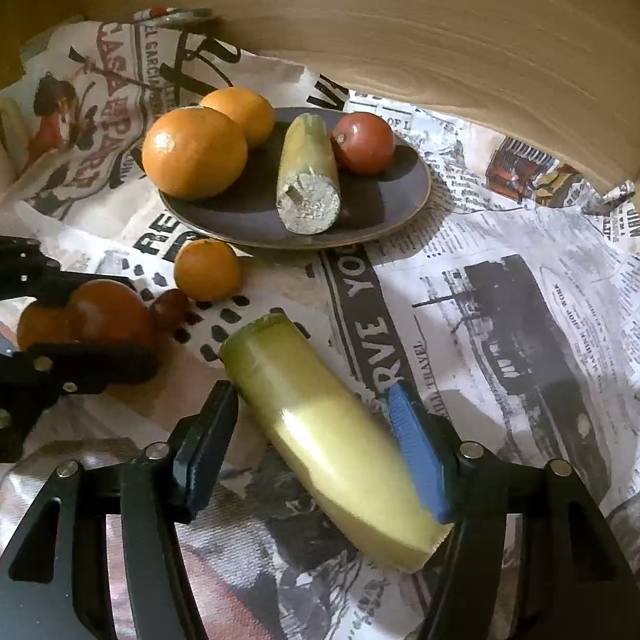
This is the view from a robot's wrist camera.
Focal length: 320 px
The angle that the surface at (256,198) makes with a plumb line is 87°.
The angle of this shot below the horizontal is 57°.
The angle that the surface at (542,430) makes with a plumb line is 90°.
